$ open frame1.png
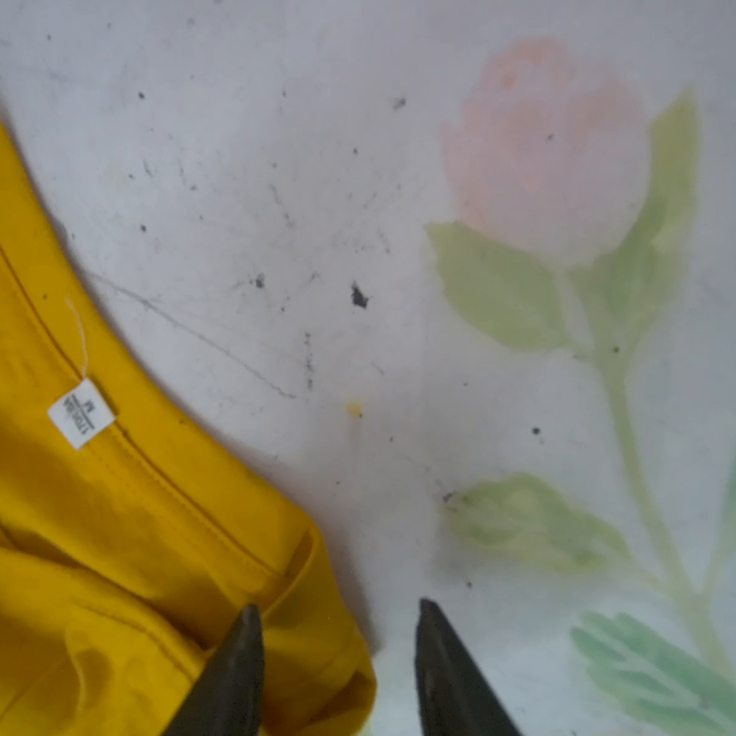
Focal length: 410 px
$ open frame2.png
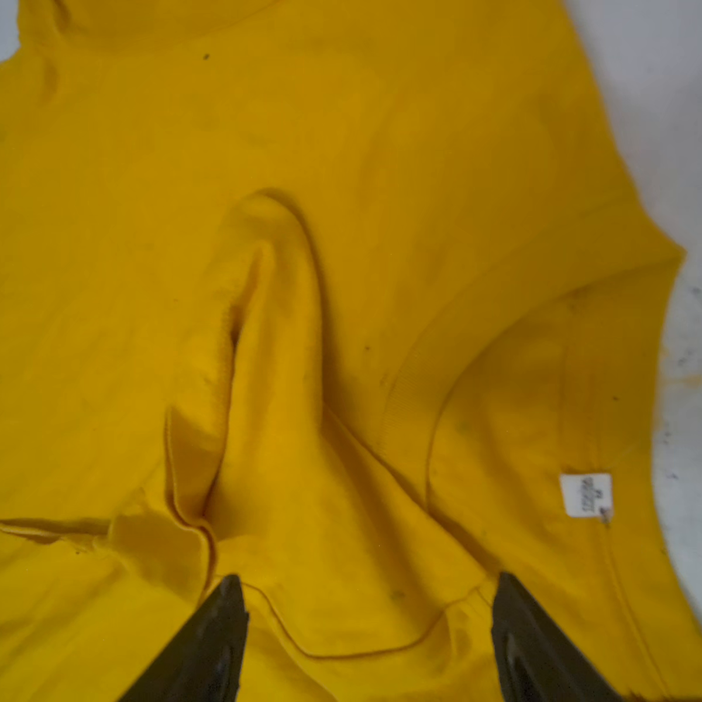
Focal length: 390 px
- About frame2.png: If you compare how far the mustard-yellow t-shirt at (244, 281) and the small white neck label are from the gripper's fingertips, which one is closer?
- The small white neck label
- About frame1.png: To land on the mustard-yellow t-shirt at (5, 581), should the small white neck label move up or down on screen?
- Down
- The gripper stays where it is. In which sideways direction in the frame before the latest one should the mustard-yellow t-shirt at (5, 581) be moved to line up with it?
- Right
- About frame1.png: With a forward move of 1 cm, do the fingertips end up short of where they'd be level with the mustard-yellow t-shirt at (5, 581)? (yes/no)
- Yes
